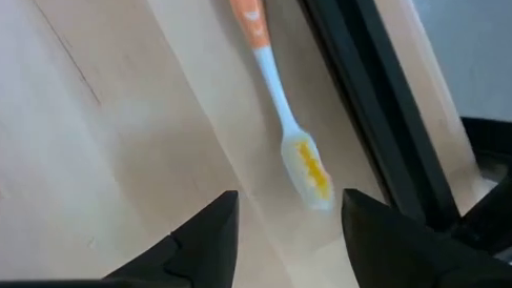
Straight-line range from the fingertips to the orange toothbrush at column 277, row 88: 6cm.
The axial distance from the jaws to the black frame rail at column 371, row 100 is 4cm.
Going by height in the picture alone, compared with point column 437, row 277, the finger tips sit higher.
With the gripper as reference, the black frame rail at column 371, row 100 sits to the right.
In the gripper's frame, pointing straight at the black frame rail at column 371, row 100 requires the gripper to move up.
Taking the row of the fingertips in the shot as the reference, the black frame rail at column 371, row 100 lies above it.
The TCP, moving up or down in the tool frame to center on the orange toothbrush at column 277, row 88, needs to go 3cm up.
